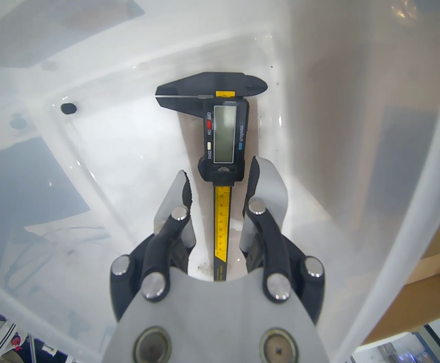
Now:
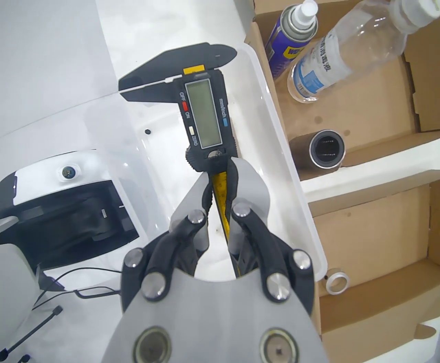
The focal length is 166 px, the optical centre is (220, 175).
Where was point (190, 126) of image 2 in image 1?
moved
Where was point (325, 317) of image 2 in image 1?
hidden
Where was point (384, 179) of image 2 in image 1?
out of view
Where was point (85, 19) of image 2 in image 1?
out of view
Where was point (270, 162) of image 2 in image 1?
[298, 157]
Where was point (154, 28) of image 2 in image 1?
out of view
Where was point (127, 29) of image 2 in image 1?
out of view
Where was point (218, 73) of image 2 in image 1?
moved
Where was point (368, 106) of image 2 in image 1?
out of view
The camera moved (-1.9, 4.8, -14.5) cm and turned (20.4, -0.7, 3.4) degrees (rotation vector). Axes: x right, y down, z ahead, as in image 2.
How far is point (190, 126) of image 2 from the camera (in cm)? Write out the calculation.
Match in image 1: it moved, so can't triangulate
Depth: about 10.6 cm
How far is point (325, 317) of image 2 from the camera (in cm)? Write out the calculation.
Match in image 1: hidden, so can't triangulate
Depth: about 27.3 cm
